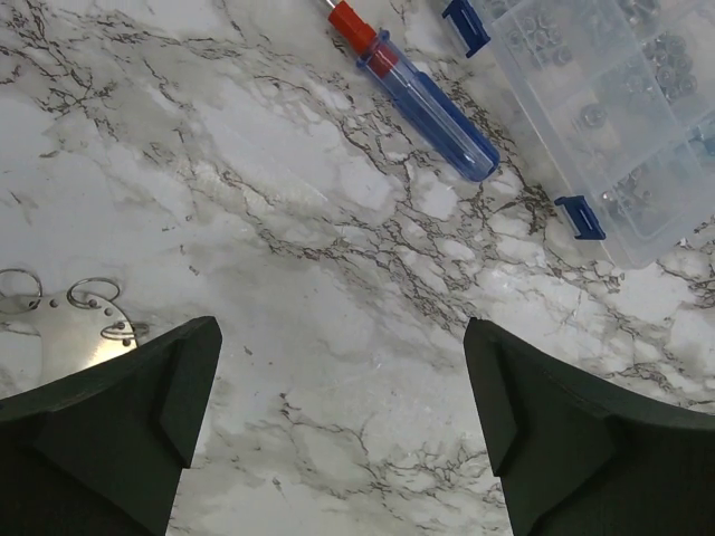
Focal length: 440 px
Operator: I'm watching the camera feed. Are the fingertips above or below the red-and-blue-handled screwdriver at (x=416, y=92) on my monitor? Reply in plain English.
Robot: In the picture, the fingertips are below the red-and-blue-handled screwdriver at (x=416, y=92).
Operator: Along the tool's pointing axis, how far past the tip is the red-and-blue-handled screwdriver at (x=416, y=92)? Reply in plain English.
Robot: 14.2 cm.
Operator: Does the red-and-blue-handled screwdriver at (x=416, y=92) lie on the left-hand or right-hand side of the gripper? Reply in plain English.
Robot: My answer: right.
